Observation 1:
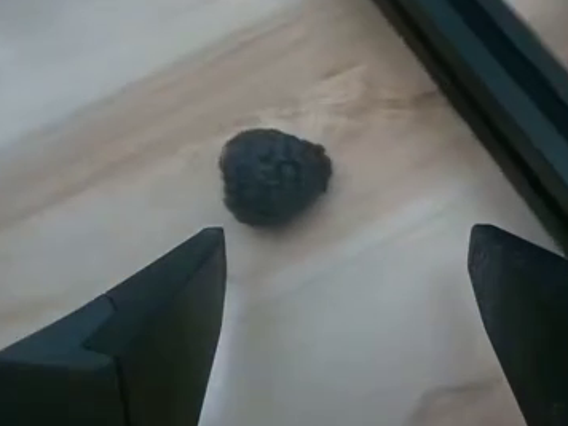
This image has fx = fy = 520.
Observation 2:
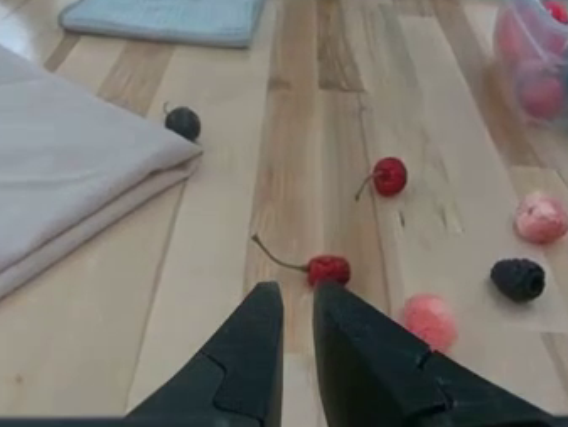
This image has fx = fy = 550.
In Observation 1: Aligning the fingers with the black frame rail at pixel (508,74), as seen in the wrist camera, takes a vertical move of 0.030 metres up.
